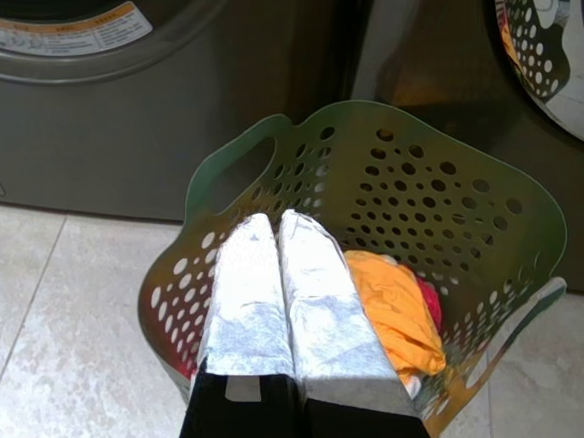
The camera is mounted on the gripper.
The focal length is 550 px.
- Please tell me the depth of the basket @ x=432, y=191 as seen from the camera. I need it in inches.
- 26.5 inches
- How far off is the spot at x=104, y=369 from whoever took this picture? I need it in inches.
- 29.1 inches
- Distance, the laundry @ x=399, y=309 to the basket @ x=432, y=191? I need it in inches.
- 5.7 inches
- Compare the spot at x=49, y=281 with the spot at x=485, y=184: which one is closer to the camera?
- The spot at x=485, y=184
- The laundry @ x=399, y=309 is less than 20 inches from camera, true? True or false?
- False
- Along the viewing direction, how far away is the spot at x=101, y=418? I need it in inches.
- 27.6 inches
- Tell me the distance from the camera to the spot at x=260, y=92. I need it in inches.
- 26.2 inches
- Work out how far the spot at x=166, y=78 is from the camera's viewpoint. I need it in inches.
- 25.3 inches
